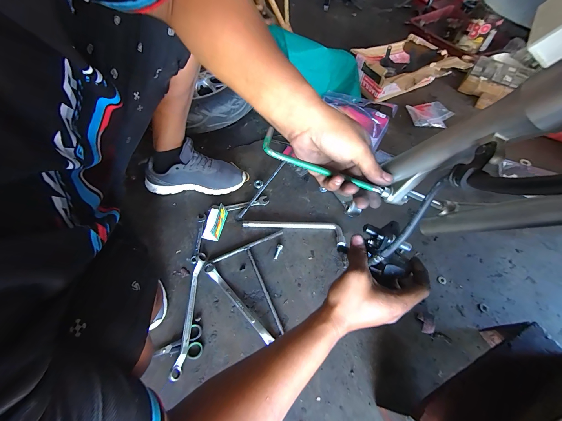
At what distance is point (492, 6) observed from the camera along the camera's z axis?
347 millimetres

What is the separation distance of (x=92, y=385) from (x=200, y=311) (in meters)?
0.382

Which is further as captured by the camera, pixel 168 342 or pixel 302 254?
pixel 302 254

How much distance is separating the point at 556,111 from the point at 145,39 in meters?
0.498

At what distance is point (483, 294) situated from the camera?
0.550 meters

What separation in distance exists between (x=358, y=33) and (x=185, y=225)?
1.413 meters

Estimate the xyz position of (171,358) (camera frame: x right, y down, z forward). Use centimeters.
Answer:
(-21.3, 28.7, 46.9)

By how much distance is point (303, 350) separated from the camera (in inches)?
10.62

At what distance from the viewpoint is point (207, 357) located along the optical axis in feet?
1.572

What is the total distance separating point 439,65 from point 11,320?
1156 millimetres

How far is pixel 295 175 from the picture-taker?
72.8 cm

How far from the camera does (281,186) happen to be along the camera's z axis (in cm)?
71.4

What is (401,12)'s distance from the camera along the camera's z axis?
1240 millimetres

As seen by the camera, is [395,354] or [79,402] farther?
[395,354]

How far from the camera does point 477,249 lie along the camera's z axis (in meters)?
0.605

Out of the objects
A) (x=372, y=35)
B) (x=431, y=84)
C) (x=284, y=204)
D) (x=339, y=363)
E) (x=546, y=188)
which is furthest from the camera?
(x=372, y=35)

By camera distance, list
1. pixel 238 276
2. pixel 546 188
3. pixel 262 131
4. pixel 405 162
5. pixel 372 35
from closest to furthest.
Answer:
pixel 546 188
pixel 405 162
pixel 238 276
pixel 262 131
pixel 372 35

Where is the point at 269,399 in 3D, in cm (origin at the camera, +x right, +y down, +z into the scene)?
(-1.2, 19.2, 24.5)

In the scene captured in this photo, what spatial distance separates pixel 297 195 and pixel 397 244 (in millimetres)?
439

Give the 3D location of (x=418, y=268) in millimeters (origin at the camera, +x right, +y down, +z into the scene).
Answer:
(177, 75, 311)

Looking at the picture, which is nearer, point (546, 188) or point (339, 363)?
point (546, 188)

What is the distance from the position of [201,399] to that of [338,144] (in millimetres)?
305

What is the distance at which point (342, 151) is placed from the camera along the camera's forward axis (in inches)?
10.46
